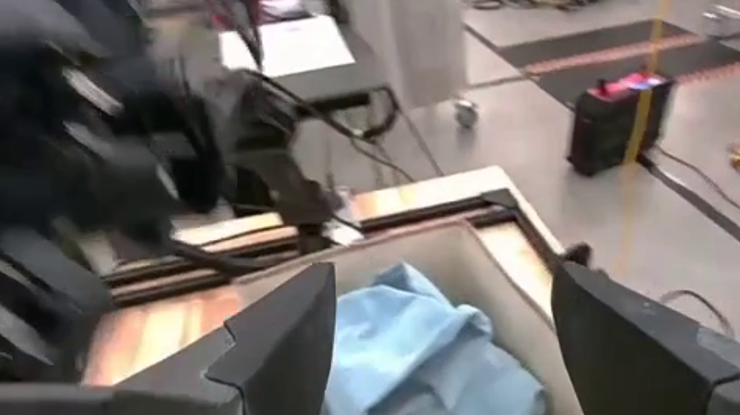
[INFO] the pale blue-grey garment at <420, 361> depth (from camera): 0.438 metres
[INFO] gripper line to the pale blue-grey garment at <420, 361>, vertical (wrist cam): 0.230 metres down
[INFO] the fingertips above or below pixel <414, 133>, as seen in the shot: below
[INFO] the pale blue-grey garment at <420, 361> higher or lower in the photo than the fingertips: lower
